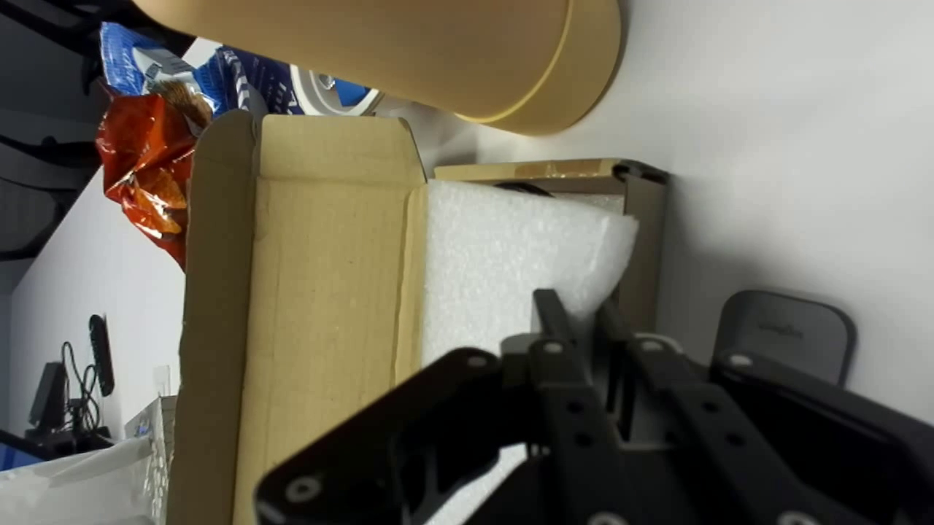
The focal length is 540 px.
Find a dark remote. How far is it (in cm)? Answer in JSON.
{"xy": [98, 325], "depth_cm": 109.4}
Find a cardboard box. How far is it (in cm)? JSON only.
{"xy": [306, 270], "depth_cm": 33.5}
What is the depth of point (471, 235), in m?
0.20
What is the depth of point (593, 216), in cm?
17.0
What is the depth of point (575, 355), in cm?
12.5
